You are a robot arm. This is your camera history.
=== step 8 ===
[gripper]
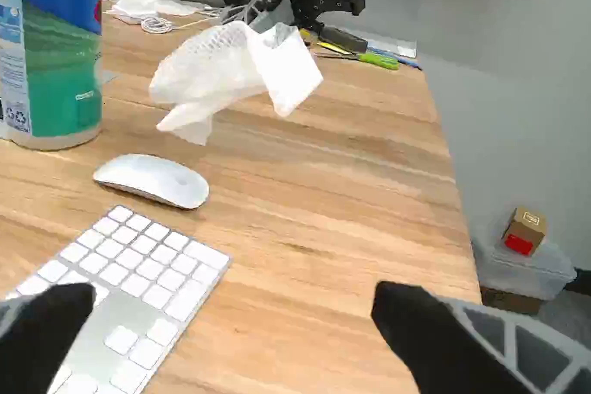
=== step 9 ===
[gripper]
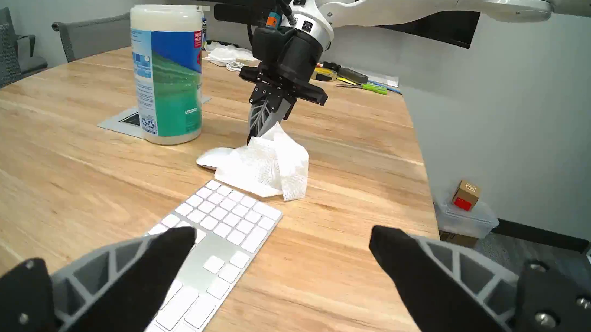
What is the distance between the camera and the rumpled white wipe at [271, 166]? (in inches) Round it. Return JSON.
{"estimate_in": 14}
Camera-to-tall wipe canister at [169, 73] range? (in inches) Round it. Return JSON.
{"estimate_in": 15}
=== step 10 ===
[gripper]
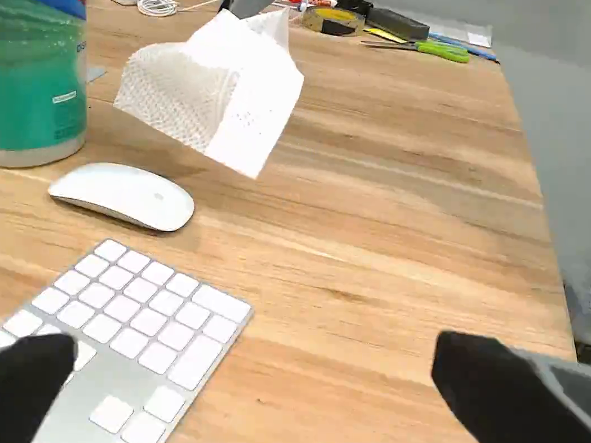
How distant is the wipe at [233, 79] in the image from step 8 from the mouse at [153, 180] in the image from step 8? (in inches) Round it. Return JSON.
{"estimate_in": 6}
